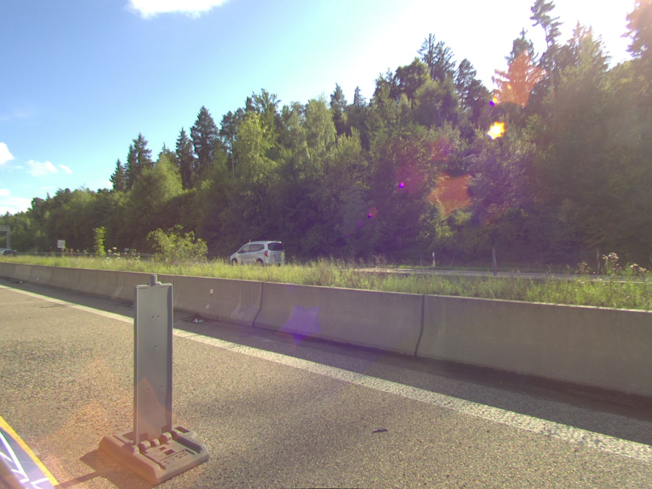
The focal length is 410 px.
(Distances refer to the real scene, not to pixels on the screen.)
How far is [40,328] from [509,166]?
28113mm

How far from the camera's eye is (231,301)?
8502 millimetres

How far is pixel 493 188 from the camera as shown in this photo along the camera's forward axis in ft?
88.0

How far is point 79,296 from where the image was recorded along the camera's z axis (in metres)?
13.8

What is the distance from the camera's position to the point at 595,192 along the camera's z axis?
23155 mm

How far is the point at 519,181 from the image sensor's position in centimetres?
2562

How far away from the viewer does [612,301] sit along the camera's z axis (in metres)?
4.47

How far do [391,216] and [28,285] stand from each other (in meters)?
23.9

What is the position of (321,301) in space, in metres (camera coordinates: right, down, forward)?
(-0.08, 0.92, 6.77)

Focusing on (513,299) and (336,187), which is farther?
(336,187)

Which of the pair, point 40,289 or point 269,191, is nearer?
point 40,289

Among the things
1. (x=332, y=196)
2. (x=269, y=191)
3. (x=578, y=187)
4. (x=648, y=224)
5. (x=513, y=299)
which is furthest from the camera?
(x=269, y=191)

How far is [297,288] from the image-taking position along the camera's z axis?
23.6 ft

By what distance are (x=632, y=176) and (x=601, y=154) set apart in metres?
1.92

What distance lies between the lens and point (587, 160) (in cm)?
2358

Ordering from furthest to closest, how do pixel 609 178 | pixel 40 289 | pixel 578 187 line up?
pixel 578 187 > pixel 609 178 > pixel 40 289

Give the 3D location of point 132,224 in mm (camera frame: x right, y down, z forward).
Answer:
(-27879, -2831, 58831)

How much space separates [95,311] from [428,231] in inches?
924

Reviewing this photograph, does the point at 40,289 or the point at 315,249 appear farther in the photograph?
the point at 315,249

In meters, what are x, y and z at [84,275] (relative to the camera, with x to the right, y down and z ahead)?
(-8.62, 1.07, 14.56)

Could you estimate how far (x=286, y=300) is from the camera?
734cm

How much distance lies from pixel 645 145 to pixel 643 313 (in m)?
25.2

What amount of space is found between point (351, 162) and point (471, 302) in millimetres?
28580
